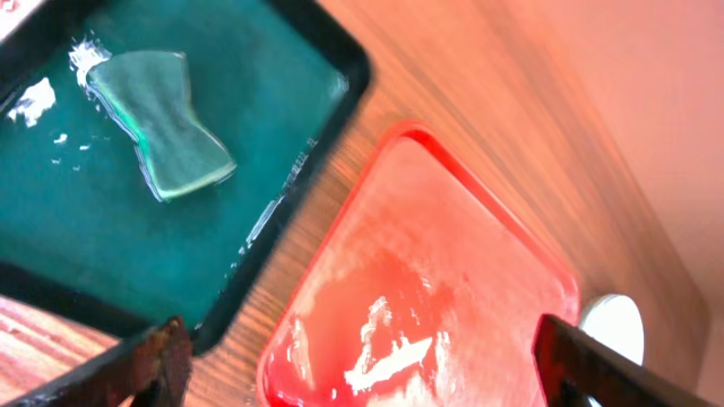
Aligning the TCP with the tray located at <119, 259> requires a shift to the left.
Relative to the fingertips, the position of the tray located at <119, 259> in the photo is higher.
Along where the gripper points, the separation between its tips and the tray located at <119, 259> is 13.2 centimeters.
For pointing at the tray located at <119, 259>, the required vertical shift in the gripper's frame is down.
